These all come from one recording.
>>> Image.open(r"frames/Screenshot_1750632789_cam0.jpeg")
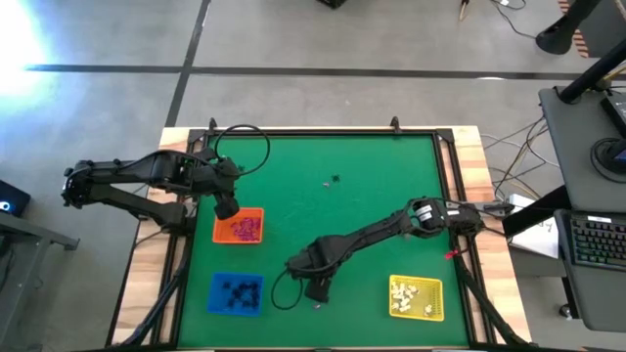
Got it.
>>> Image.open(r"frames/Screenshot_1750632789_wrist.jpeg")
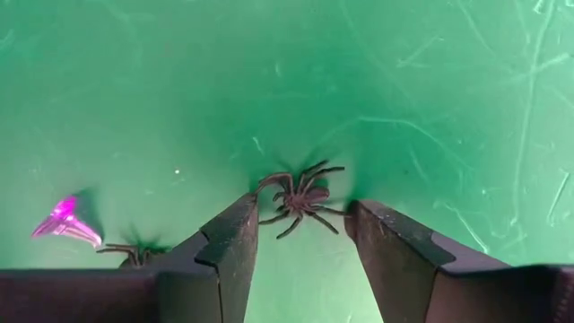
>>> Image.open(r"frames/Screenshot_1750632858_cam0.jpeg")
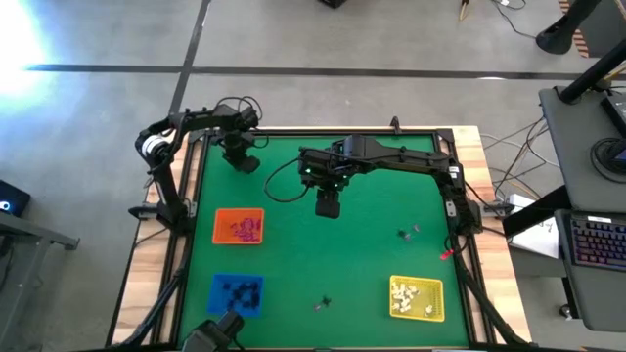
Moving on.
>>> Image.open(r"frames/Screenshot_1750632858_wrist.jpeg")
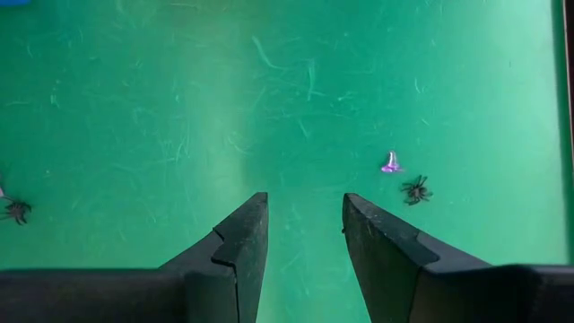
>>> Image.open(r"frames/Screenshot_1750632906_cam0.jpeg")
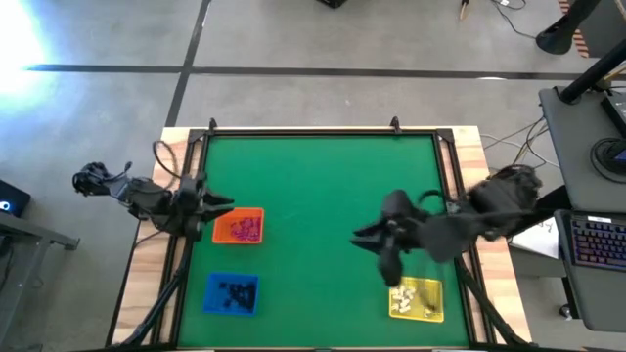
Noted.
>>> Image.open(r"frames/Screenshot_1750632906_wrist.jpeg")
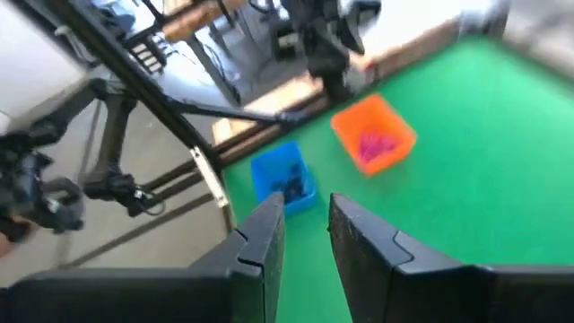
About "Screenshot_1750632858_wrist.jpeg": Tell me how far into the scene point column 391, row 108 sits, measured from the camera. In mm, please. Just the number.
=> 303
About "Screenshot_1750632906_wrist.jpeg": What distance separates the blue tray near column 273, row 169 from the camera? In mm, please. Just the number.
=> 670
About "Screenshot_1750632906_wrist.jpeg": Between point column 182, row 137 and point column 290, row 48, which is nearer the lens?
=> point column 290, row 48
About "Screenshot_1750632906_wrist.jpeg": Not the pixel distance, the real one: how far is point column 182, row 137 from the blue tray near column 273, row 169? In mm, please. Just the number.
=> 216
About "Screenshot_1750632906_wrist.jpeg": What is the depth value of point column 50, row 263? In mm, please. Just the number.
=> 2154
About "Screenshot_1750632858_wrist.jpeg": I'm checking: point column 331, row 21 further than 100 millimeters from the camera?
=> yes
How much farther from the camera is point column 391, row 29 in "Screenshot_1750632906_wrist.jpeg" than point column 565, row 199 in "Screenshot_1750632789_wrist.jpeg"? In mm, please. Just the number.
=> 695
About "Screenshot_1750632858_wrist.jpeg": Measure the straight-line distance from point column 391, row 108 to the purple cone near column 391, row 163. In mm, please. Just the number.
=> 58
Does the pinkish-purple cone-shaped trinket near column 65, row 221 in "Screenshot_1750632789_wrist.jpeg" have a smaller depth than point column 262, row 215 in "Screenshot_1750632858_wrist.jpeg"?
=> no
